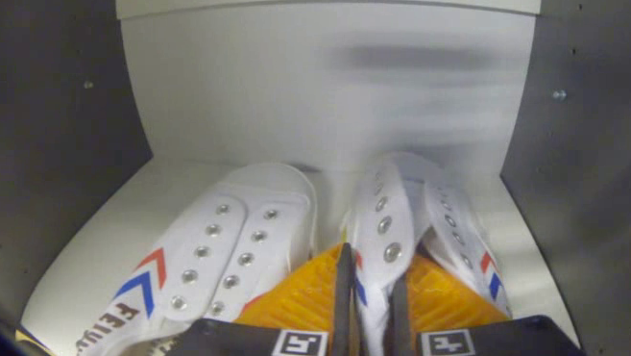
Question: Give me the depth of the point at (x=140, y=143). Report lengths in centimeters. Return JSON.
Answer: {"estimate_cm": 29.3}

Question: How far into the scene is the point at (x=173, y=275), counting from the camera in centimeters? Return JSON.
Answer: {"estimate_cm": 14.0}

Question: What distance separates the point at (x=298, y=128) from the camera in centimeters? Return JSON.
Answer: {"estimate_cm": 24.7}

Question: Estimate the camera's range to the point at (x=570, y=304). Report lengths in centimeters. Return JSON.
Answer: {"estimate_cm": 11.3}

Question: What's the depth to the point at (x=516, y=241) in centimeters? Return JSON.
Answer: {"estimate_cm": 17.5}

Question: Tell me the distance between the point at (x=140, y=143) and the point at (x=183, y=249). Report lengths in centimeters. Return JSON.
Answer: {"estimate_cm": 19.3}

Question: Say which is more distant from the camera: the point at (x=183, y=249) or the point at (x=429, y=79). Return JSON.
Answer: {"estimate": "point at (x=429, y=79)"}

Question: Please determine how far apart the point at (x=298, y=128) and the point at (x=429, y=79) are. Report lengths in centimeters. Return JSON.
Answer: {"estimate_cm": 11.0}

